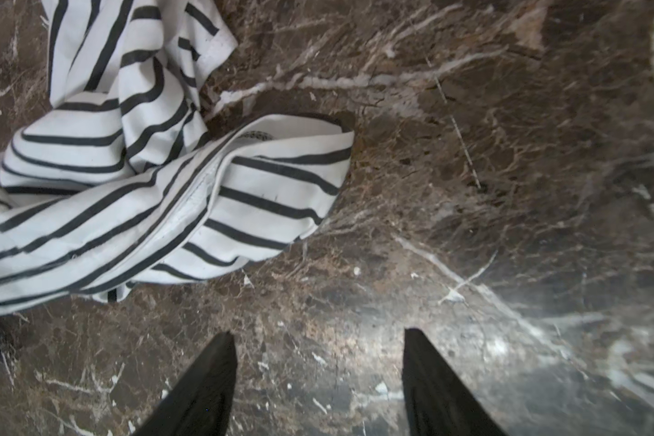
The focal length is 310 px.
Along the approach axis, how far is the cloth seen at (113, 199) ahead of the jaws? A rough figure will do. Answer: 9 cm
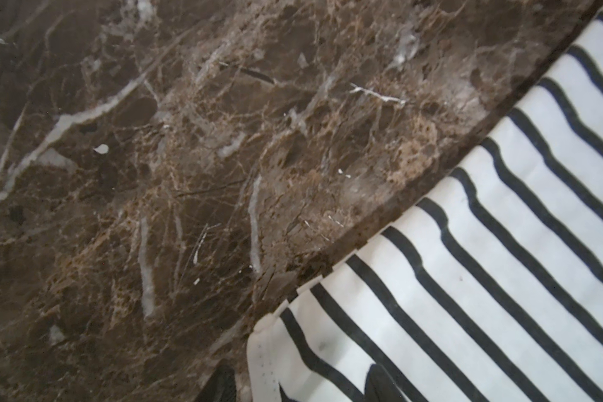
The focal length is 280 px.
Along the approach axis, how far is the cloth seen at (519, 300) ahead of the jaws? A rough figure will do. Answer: 3 cm
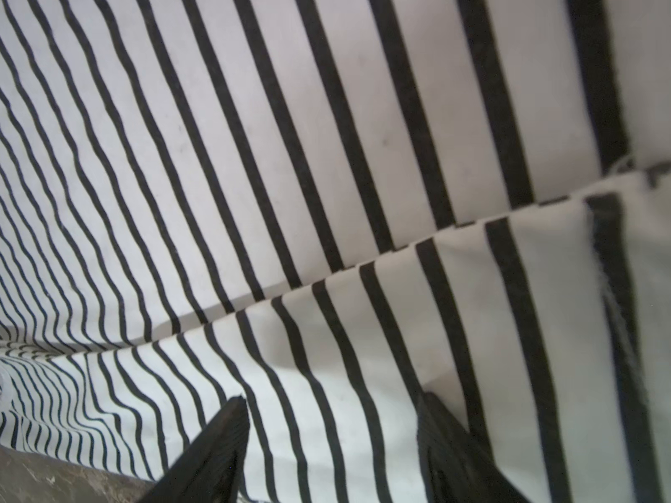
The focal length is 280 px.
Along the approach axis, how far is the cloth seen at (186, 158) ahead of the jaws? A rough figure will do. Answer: 5 cm
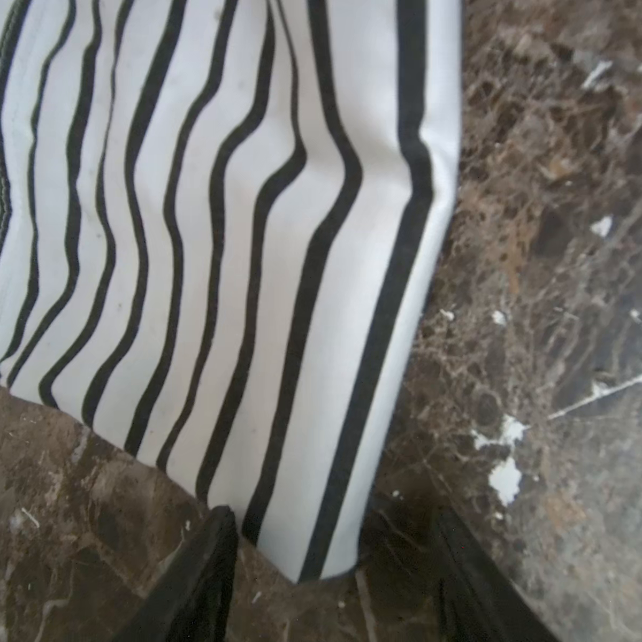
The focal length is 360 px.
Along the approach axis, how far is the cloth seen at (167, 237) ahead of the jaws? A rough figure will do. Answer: 6 cm
